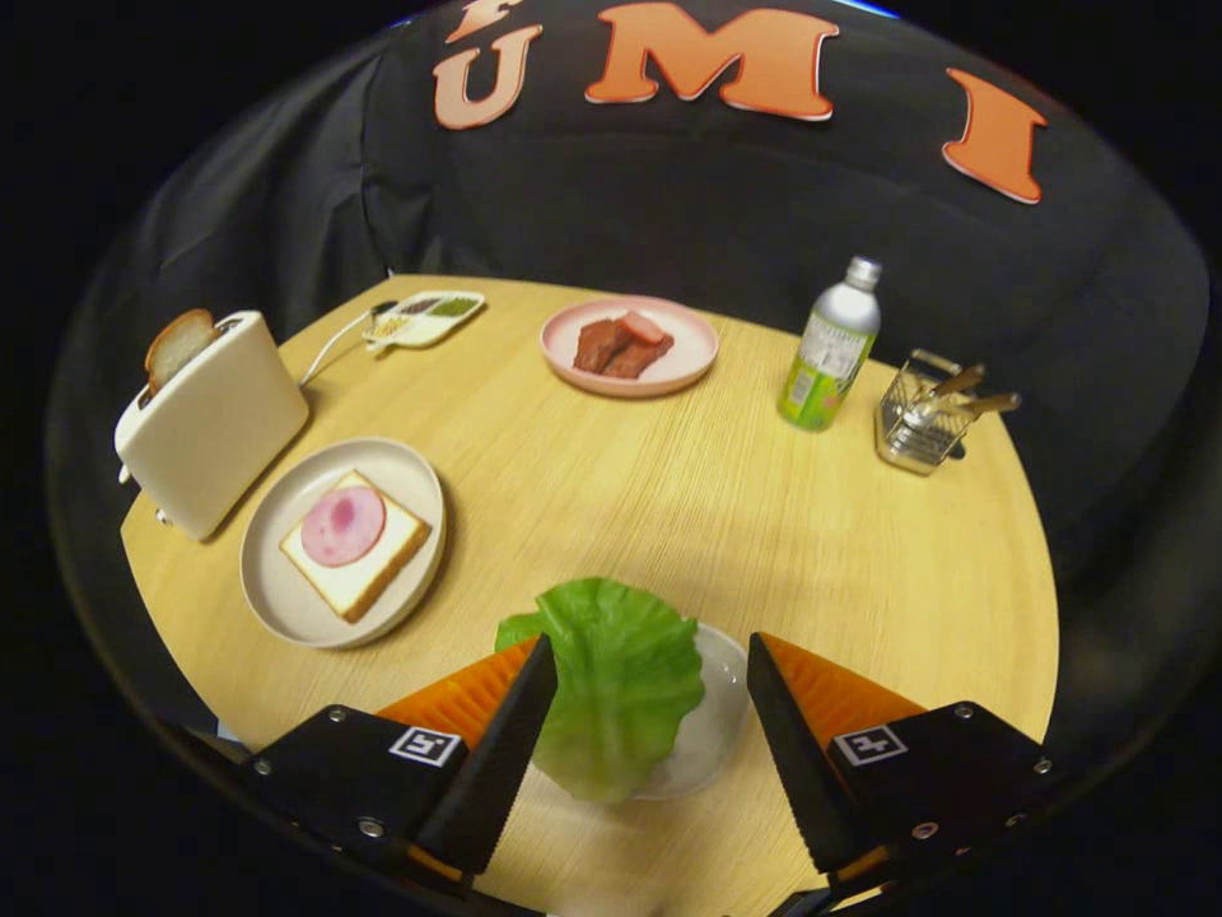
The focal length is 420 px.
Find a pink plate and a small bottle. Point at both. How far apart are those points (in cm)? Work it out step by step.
Pink plate: pixel (676, 371), depth ≈ 44.3 cm
Small bottle: pixel (845, 316), depth ≈ 29.6 cm
Difference in the image plane ≈ 13.5 cm
Depth difference = 44.3 - 29.6 = 14.7 cm
Distance = √(difference in the image plane² + depth difference²) = √(13.5² + 14.7²) = 20.0 cm
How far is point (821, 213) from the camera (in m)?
0.425
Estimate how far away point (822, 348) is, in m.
0.327
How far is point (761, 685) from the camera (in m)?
0.117
